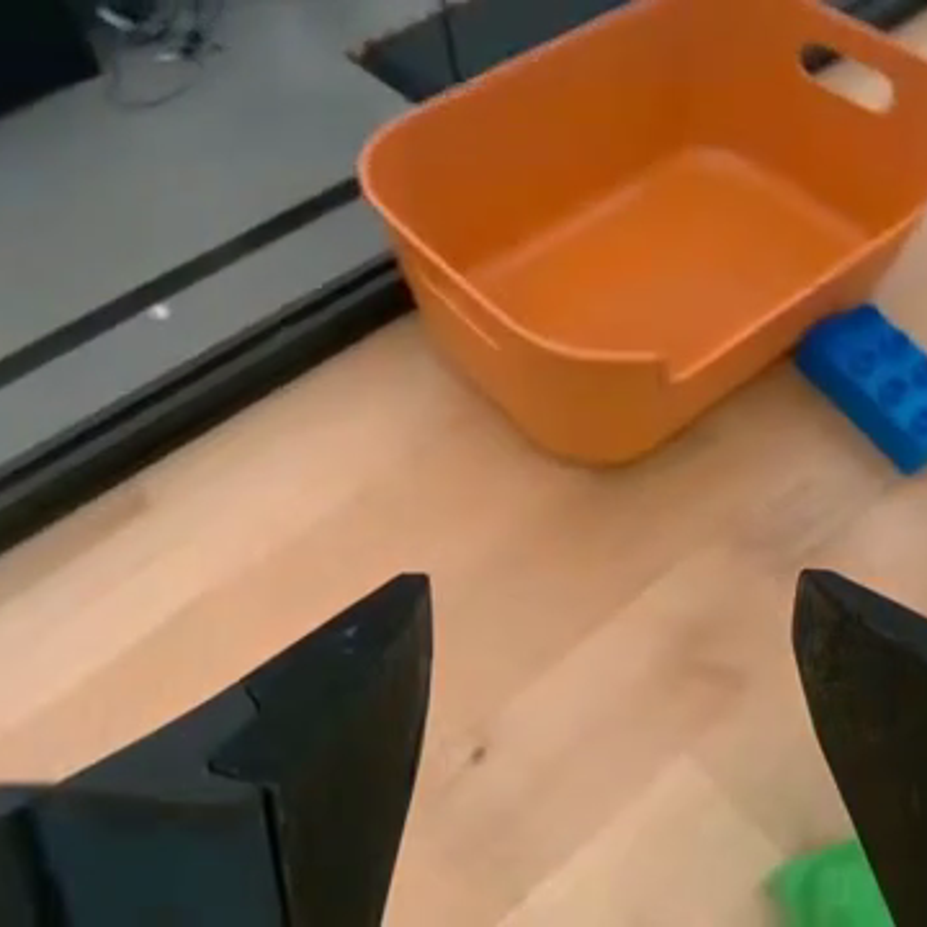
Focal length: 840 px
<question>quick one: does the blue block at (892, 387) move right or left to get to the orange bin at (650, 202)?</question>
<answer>left</answer>
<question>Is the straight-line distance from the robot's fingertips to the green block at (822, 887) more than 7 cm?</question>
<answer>yes</answer>
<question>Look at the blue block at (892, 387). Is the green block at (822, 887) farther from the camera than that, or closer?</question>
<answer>closer</answer>
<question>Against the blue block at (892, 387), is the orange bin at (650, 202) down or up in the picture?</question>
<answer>up</answer>
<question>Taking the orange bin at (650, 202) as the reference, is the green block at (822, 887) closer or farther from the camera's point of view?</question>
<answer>closer</answer>
